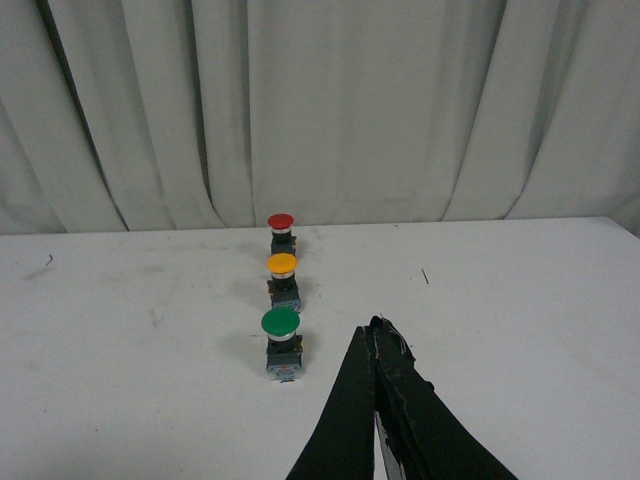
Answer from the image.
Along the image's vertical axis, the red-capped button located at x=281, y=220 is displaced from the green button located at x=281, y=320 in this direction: up.
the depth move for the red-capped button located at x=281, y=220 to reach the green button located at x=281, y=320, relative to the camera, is closer
